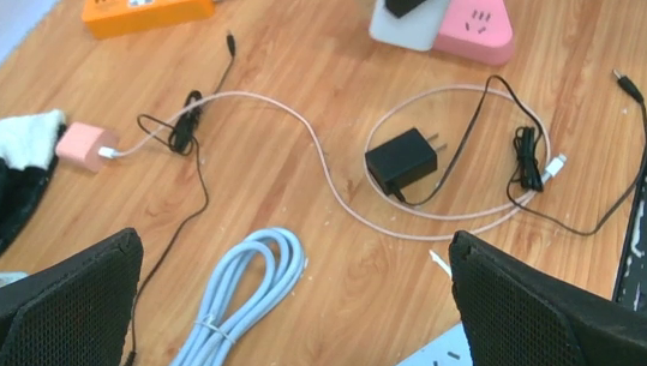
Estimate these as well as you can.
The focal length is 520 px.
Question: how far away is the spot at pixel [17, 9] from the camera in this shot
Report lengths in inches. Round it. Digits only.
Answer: 26

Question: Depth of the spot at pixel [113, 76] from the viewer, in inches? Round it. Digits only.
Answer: 23

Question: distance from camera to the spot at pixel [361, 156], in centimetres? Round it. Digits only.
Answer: 46

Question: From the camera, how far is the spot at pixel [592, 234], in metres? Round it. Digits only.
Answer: 0.39

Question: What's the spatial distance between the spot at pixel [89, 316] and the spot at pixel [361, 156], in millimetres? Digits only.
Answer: 363

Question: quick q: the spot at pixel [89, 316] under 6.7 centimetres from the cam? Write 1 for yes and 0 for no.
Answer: 0

